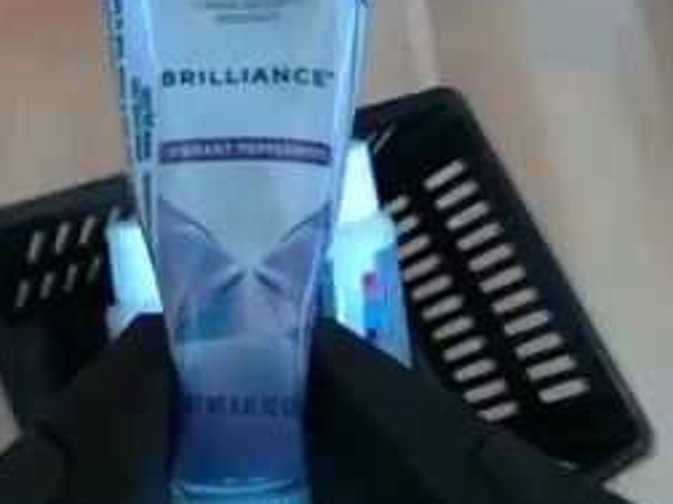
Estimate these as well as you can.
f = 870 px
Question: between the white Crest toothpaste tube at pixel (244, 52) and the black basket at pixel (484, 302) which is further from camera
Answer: The black basket.

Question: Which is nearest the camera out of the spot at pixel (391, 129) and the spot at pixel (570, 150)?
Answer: The spot at pixel (391, 129).

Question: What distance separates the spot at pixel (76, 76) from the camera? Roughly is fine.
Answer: 263 mm.

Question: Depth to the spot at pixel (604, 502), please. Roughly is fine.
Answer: 69 mm.

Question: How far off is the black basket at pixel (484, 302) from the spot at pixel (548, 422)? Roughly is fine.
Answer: 37 mm.

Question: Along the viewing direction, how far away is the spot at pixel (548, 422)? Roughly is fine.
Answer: 264 mm.

